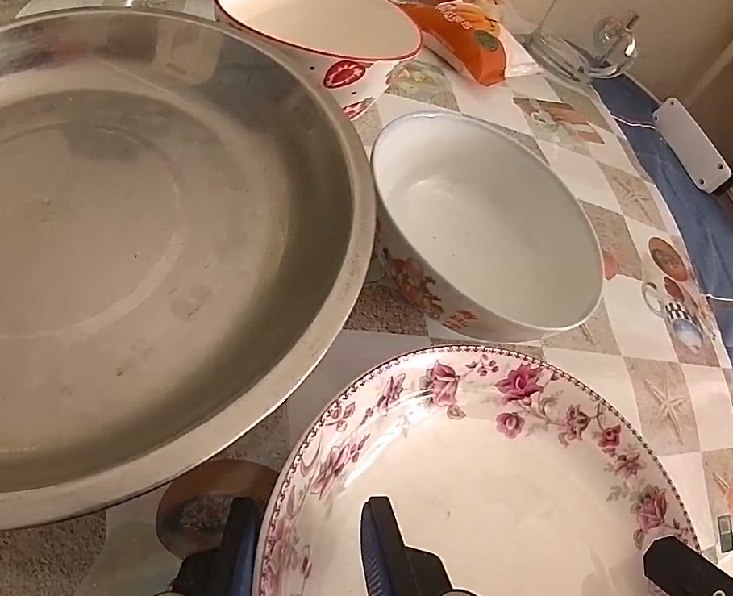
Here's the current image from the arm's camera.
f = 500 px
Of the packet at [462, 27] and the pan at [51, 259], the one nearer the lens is the pan.
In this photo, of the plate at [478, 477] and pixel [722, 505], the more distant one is pixel [722, 505].
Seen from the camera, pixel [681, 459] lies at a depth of 24.6 centimeters.
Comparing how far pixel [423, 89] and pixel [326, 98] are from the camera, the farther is pixel [423, 89].
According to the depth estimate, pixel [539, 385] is 17.8 centimeters from the camera.
